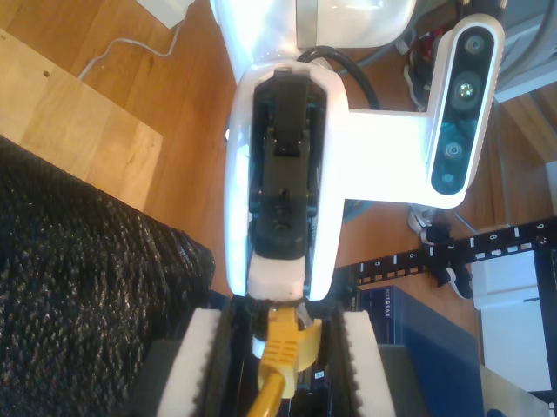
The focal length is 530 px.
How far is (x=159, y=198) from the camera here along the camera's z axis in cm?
176.9

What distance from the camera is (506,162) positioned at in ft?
12.87

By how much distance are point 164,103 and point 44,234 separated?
56.22 inches

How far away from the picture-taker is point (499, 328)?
2.99 meters

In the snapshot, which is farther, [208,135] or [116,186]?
[208,135]

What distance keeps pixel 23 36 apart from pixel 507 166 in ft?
11.15

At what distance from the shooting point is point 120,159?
2.345ft

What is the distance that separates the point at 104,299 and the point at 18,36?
1.25m

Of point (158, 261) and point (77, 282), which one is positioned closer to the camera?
point (77, 282)

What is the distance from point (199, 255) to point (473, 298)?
284.1cm

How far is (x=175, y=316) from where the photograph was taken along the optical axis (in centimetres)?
61.1

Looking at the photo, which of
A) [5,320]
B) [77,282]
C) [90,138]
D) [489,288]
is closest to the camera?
[5,320]

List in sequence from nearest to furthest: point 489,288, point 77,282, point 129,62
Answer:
point 77,282 < point 129,62 < point 489,288

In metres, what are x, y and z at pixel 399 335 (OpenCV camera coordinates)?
(0.119, 0.136, 0.556)

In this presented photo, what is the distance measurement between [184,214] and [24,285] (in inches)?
53.35

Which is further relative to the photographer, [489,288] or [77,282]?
[489,288]

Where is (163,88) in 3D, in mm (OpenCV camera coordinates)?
(-430, -417, 1883)

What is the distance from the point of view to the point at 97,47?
170.2 cm

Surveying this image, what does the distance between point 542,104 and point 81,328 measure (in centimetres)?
399.3

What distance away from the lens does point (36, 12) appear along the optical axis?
5.103 feet

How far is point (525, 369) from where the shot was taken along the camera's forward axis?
2.81 meters

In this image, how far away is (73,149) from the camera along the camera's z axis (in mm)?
665

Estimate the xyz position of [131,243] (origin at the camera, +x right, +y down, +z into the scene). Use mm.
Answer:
(-167, 41, 581)
